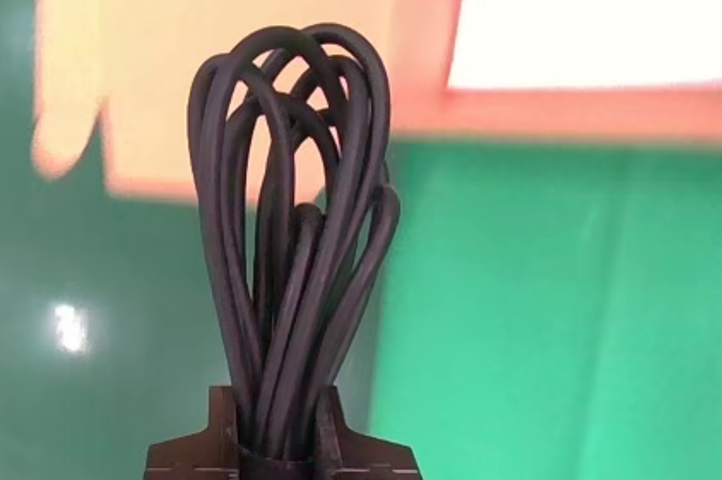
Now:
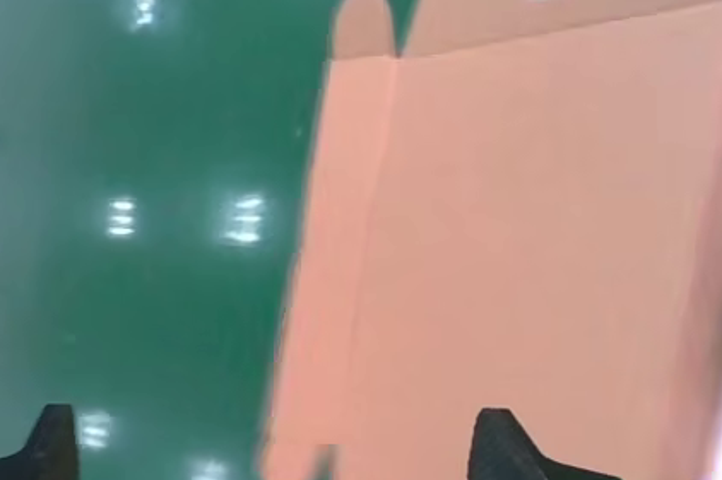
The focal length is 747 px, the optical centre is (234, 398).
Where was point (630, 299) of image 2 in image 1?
out of view
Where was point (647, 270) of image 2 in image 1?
out of view
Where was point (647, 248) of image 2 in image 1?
out of view
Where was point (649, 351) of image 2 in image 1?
out of view
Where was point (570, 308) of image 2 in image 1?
out of view
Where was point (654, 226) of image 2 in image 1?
out of view
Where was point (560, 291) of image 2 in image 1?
out of view
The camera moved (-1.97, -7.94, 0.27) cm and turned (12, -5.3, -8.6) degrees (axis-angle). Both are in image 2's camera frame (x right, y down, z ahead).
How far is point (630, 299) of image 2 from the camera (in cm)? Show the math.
Same point in image 1: out of view, so can't triangulate
Estimated depth ≈ 29.1 cm
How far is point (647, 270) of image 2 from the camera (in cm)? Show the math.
Same point in image 1: out of view, so can't triangulate
Estimated depth ≈ 28.7 cm
